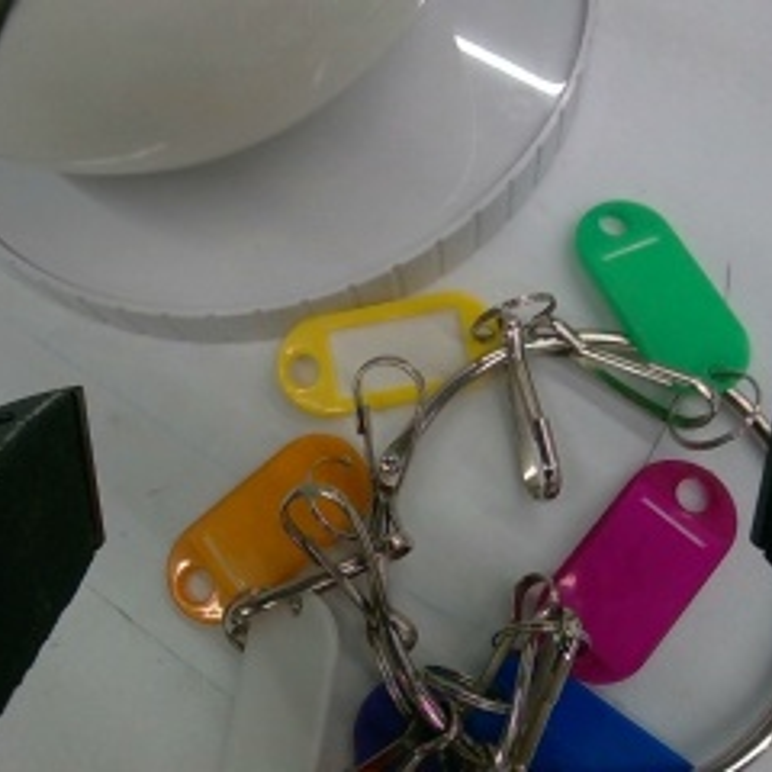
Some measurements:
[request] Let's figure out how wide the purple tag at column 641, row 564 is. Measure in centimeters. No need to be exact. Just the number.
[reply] 2
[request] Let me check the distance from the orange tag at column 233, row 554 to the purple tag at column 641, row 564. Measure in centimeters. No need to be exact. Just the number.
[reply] 8
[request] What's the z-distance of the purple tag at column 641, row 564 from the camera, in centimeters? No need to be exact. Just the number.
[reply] 13
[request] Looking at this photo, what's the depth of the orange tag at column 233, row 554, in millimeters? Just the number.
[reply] 143
